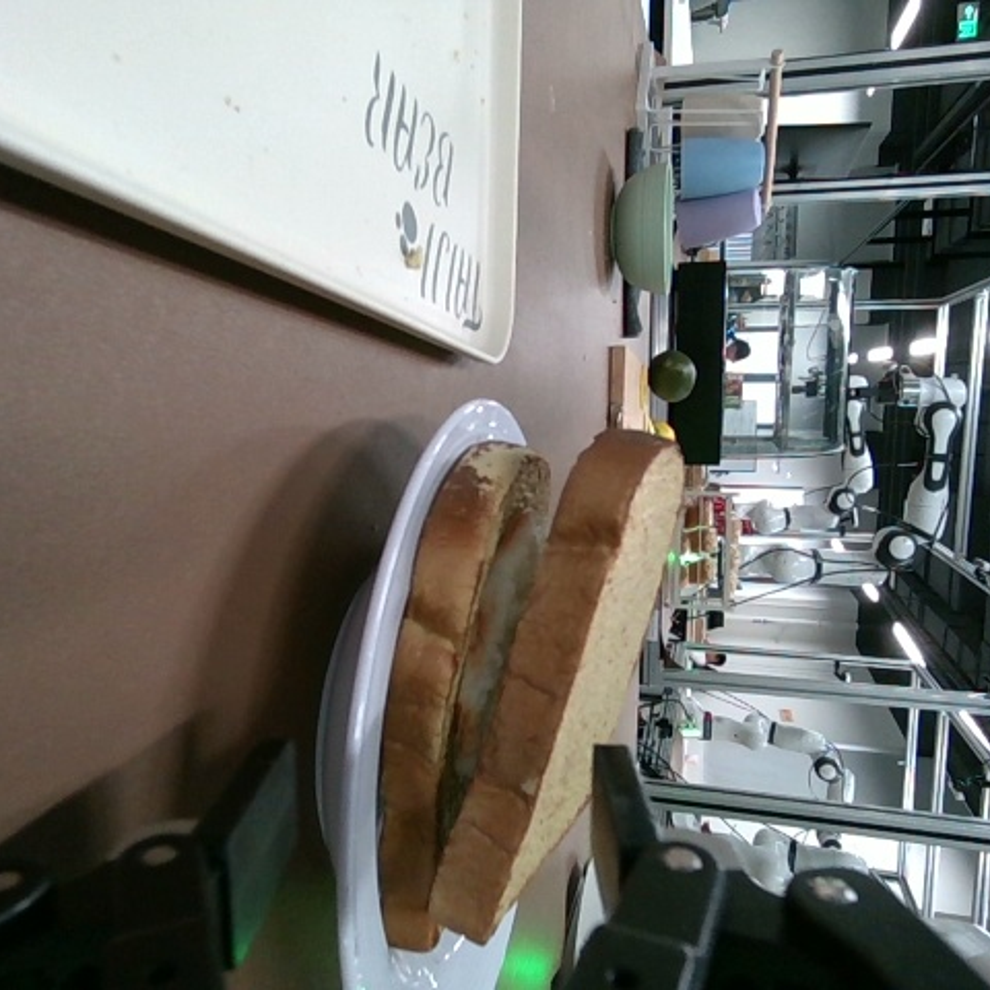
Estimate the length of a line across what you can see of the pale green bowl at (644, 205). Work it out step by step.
Physical size ≈ 11.4 cm
Edge pixels: (640, 287), (643, 169)
Apparent size = √((643 − 640)² + (287 − 169)²) = 118 px
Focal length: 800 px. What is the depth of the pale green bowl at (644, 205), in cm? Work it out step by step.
Distance = focal length × physical size ÷ apparent size = 800 × 11.4 ÷ 118 = 77.3 cm
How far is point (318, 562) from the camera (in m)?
0.227
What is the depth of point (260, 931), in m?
0.201
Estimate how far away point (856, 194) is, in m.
1.722
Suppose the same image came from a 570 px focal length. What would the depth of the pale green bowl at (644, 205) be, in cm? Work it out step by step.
Distance = focal length × physical size ÷ apparent size = 570 × 11.4 ÷ 118 = 55.1 cm
